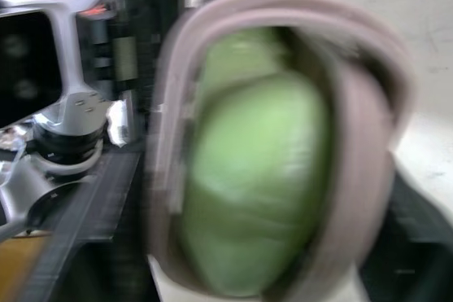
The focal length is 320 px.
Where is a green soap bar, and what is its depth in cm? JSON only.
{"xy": [254, 192], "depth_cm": 5.8}
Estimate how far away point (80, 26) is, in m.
0.129
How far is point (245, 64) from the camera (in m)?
0.065
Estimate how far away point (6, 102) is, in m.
0.110
